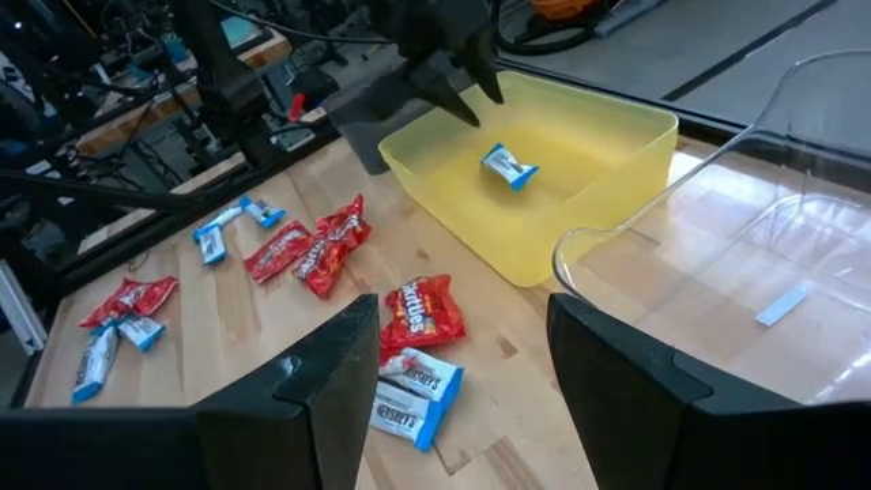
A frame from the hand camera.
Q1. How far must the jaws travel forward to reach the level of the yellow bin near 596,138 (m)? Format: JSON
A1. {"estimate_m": 0.360}

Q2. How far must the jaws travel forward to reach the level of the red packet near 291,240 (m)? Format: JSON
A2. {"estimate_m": 0.356}

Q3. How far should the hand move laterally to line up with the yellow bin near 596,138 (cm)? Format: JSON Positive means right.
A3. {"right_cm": 15.4}

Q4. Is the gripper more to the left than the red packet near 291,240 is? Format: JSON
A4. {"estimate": false}

